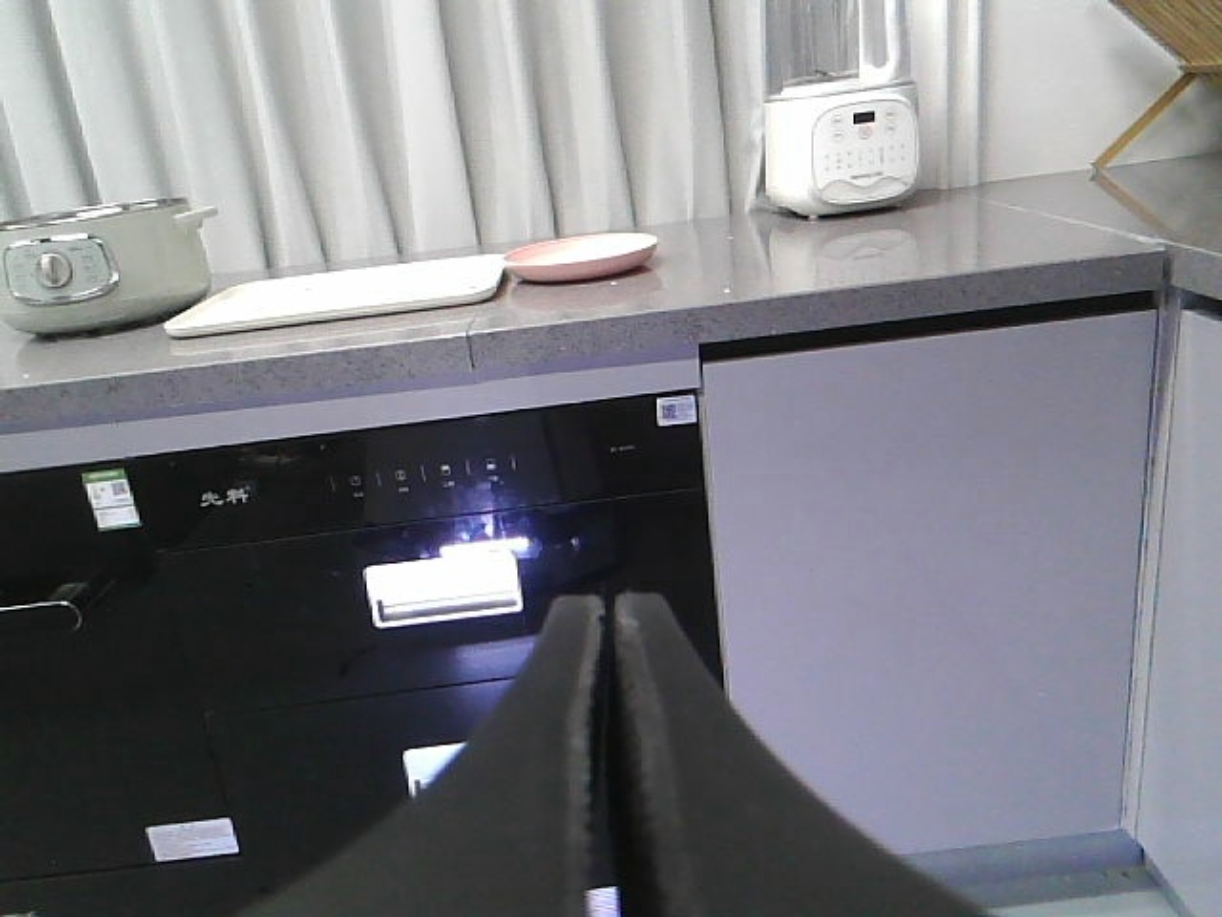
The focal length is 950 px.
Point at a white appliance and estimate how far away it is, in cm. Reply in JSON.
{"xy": [842, 148], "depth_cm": 130.0}
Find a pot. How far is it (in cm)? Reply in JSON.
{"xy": [104, 266], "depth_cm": 110.6}
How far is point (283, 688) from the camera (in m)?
1.078
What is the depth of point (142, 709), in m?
1.078
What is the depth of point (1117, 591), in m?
1.066
